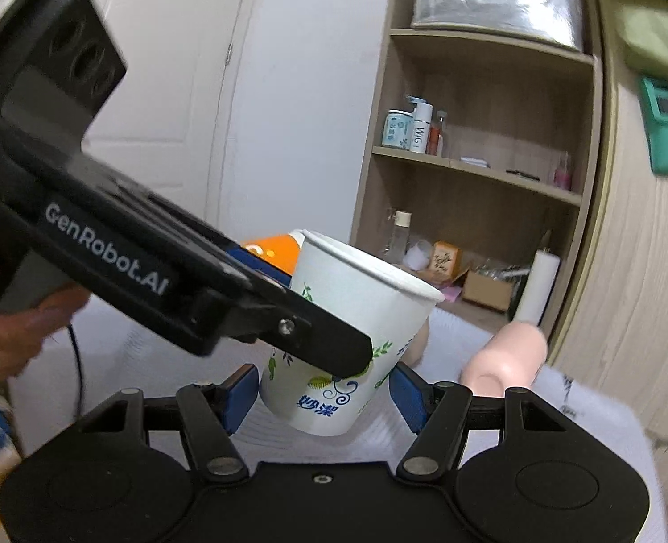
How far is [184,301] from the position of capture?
0.070 metres

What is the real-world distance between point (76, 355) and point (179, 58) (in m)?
1.285

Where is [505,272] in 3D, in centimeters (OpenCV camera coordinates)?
(44.3, -0.2, 77.8)

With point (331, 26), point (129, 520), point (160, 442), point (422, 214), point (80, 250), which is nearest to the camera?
point (129, 520)

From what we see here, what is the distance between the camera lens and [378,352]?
0.110m

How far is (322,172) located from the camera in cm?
118.4

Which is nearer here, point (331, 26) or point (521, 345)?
point (521, 345)

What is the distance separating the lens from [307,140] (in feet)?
3.899

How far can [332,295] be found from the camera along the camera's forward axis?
4.20 inches

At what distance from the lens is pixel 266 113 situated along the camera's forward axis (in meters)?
1.262

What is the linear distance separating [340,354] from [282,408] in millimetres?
41

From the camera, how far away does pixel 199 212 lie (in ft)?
4.503

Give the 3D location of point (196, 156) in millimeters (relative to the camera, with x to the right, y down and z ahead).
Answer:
(-581, -499, 1277)

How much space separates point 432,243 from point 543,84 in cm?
57.2

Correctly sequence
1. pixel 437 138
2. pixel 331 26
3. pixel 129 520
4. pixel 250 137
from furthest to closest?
pixel 250 137, pixel 331 26, pixel 437 138, pixel 129 520

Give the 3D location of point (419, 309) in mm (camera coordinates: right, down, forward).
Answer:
(30, 13, 111)

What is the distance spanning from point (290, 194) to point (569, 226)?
993mm

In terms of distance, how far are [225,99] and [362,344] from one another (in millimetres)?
1501

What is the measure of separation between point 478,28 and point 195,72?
3.592ft

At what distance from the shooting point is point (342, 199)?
3.823ft

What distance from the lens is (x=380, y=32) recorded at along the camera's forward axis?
0.949 meters

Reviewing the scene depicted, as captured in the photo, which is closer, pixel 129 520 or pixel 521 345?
pixel 129 520

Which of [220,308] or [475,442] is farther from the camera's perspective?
[475,442]
